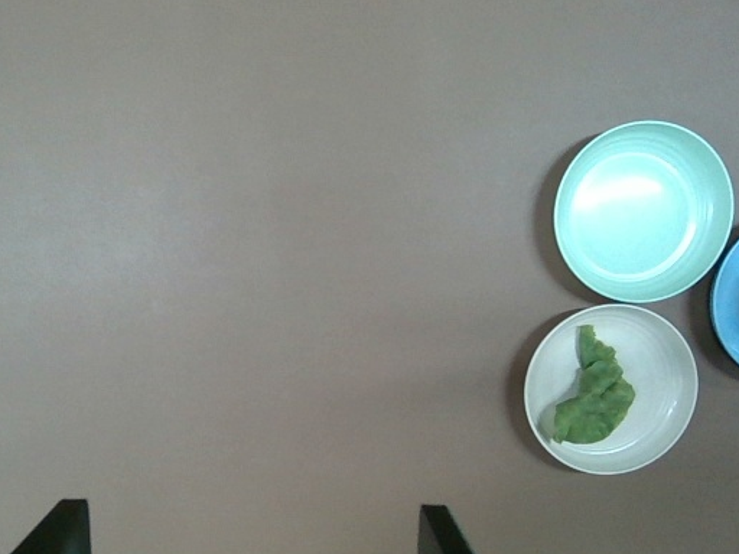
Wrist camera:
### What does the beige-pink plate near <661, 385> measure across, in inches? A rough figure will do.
8 in

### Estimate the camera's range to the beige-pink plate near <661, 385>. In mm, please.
647 mm

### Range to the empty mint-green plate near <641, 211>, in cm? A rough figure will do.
63 cm

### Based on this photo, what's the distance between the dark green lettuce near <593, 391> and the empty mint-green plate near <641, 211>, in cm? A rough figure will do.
21 cm

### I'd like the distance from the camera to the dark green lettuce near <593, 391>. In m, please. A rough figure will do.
0.63 m

